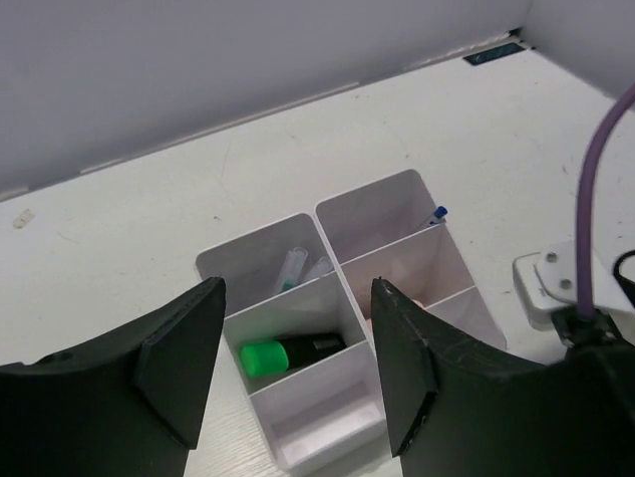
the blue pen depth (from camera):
30.7 cm
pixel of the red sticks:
not in frame
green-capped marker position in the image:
(290,351)
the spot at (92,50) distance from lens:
46.7 cm
